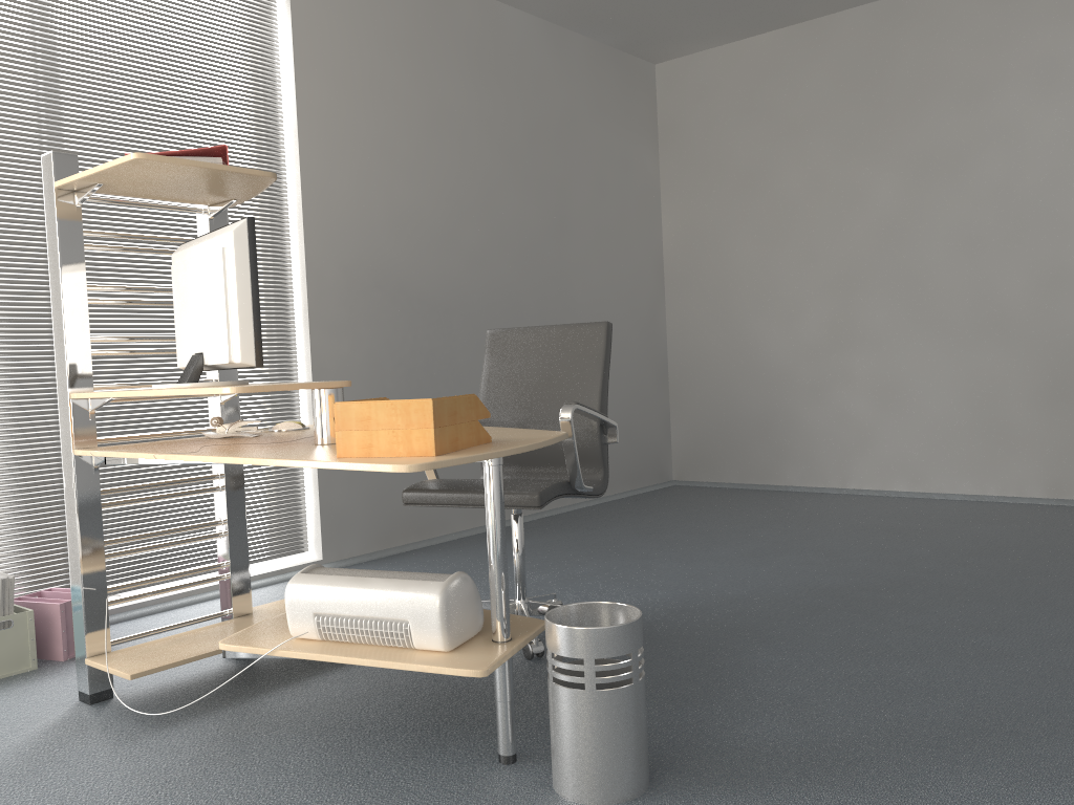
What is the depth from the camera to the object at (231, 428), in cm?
278.8
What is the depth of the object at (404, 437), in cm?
204.3
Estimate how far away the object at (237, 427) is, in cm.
289.4
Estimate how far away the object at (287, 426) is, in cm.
305.6
